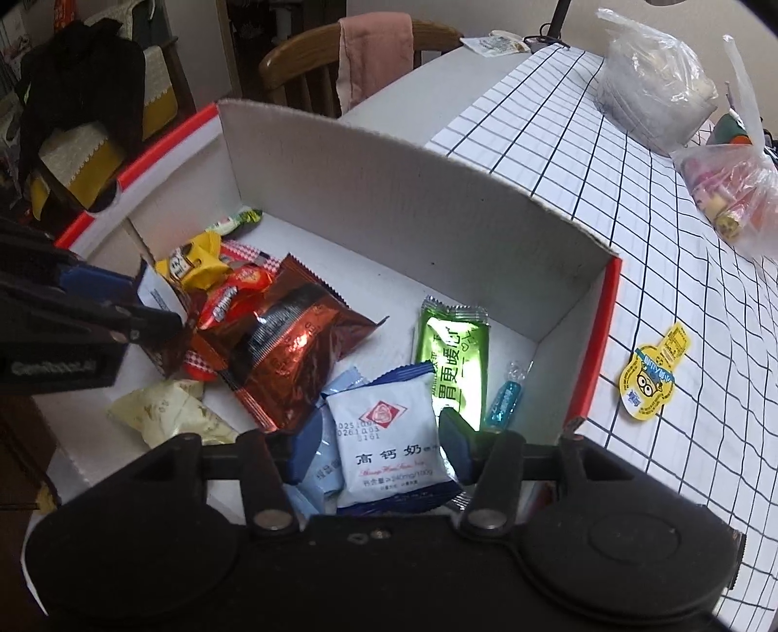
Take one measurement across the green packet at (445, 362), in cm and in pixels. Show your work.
Real span ≈ 4.4 cm
Endpoints: (416, 361), (488, 365)
Span in pixels = √((488 - 416)² + (365 - 361)²) = 72 px
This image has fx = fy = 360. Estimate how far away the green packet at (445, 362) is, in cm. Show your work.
Distance from the camera = focal length · real span / span in pixels = 360 · 4.4 / 72 = 22.0 cm
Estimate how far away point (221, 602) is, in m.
0.036
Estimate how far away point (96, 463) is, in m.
0.185
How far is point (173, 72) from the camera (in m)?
1.120
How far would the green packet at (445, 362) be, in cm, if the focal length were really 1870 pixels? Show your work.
Distance from the camera = focal length · real span / span in pixels = 1870 · 4.4 / 72 = 114.3 cm
